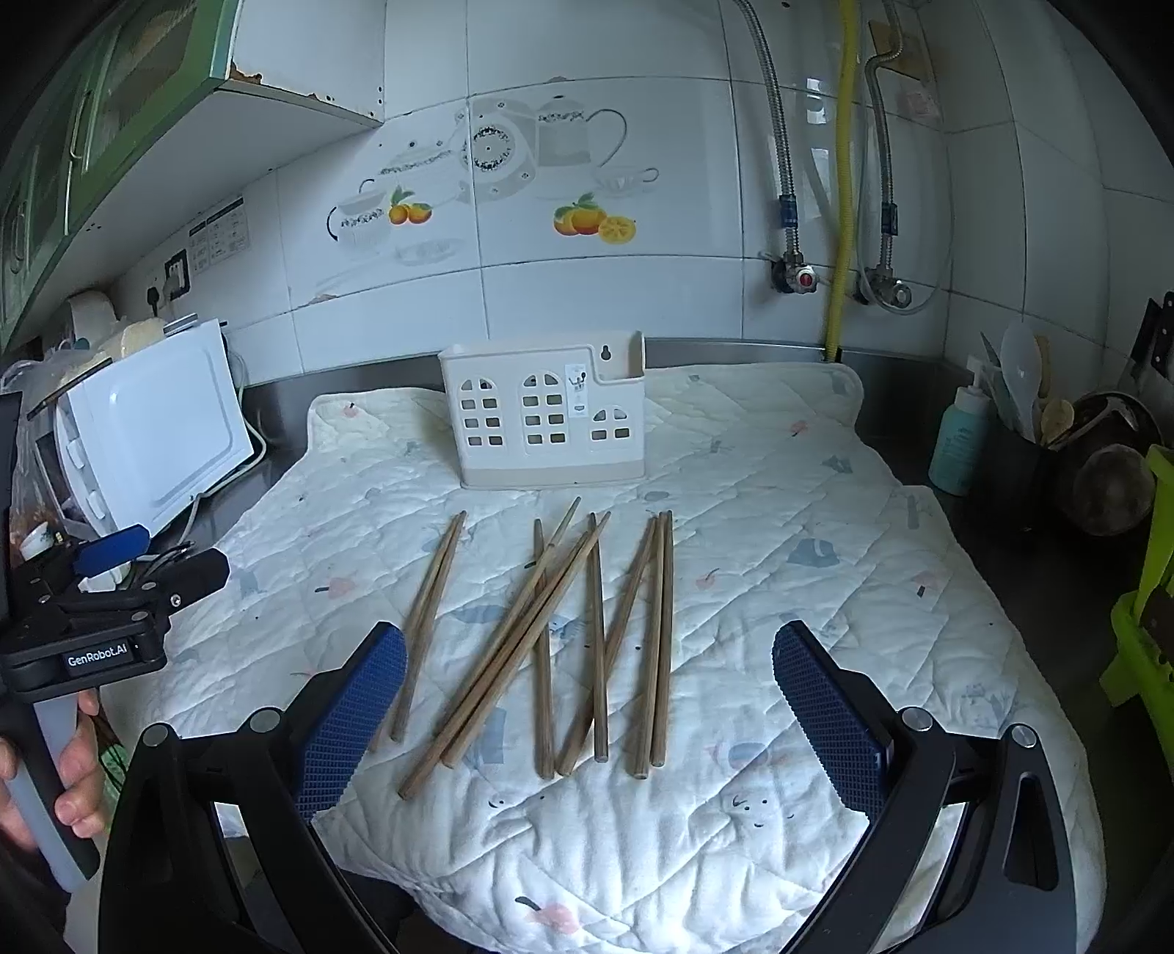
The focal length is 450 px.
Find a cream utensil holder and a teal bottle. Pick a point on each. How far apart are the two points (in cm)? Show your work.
Cream utensil holder: at (544, 411), depth ~ 41.6 cm
Teal bottle: at (958, 448), depth ~ 37.9 cm
Offset in the image plane ~ 46.1 cm
Depth offset = 41.6 - 37.9 = 3.7 cm
Total distance = sqrt(offset in the image plane**2 + depth offset**2) = sqrt(46.1**2 + 3.7**2) = 46.2 cm
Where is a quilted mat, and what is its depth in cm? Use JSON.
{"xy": [808, 514], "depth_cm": 37.9}
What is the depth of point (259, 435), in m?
0.636
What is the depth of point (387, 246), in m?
0.506
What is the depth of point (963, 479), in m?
0.385
